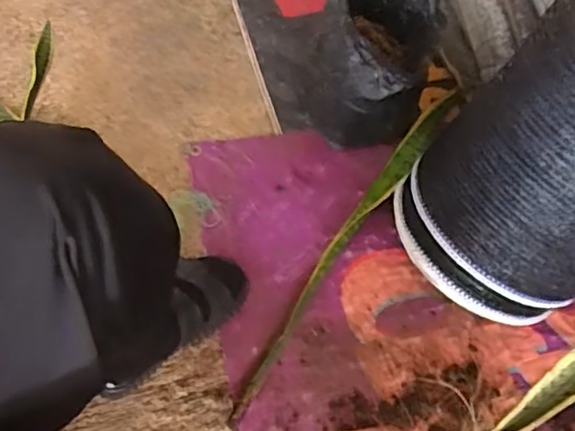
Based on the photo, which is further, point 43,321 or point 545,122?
point 545,122

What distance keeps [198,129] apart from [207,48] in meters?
0.175

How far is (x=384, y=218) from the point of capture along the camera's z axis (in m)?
0.887

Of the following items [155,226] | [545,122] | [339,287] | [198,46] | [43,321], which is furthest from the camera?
[198,46]

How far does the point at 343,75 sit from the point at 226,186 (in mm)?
226

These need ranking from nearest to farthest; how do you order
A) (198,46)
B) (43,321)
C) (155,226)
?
(43,321), (155,226), (198,46)

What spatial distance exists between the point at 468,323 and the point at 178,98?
54.1 centimetres

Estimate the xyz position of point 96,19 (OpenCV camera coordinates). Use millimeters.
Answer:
(-324, -334, 979)

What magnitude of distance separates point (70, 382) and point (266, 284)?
0.438 meters

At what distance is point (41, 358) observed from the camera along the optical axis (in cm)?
36.4

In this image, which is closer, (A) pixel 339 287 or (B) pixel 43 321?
(B) pixel 43 321

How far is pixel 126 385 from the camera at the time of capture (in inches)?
28.29

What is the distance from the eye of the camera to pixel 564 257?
0.698 meters

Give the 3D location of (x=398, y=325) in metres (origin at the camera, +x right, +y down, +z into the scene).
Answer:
(0.148, 0.150, 0.829)

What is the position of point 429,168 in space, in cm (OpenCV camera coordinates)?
(18.3, -6.2, 79.4)

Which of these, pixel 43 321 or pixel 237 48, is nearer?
pixel 43 321

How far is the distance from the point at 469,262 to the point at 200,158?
1.313ft

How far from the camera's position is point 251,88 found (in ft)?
3.196

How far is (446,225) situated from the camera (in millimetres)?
756

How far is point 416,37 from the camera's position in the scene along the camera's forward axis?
2.987ft

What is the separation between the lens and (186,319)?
0.707m

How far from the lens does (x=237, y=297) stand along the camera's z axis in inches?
28.80

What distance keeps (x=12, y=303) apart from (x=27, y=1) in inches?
32.38
